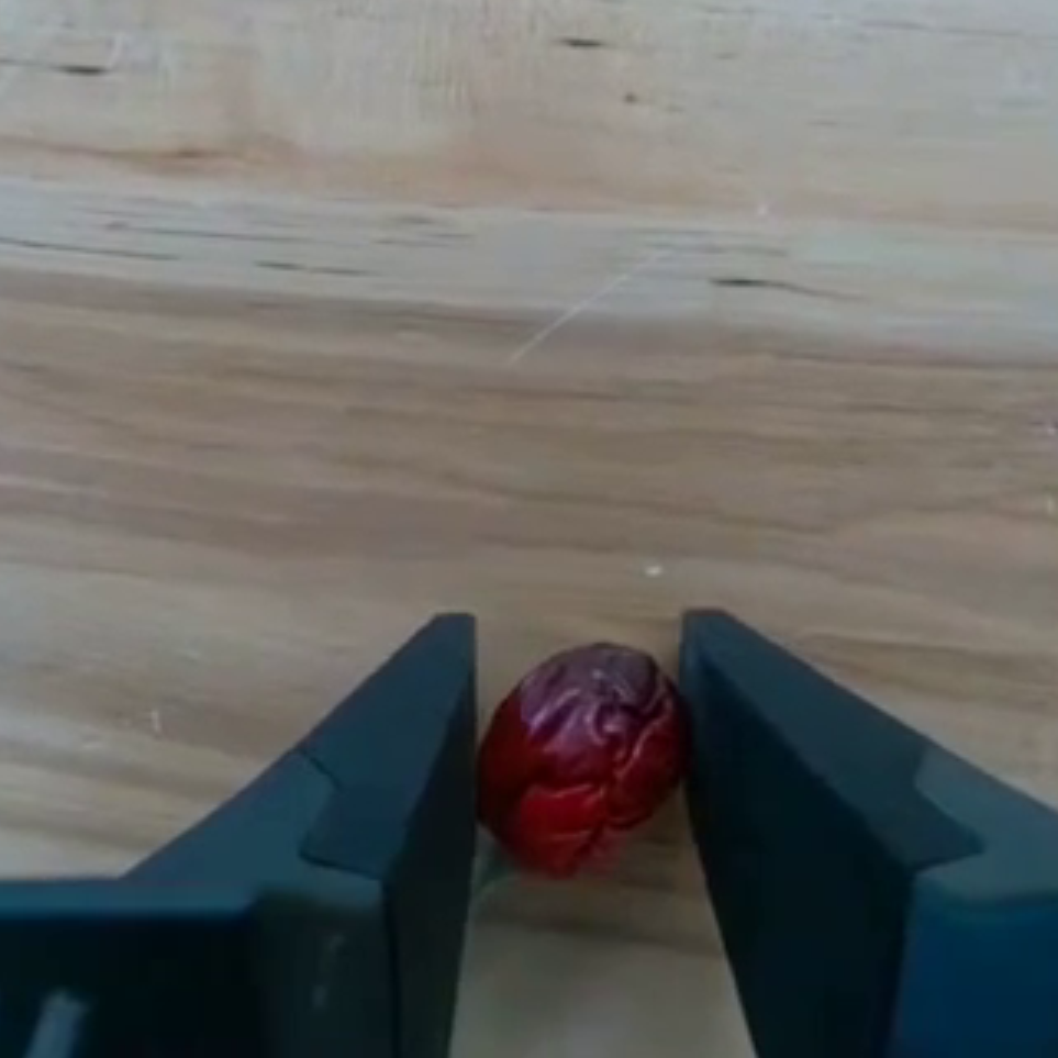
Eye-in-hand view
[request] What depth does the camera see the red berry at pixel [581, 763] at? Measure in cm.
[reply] 9.5 cm
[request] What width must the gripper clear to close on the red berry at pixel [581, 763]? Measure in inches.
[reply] 0.8 in
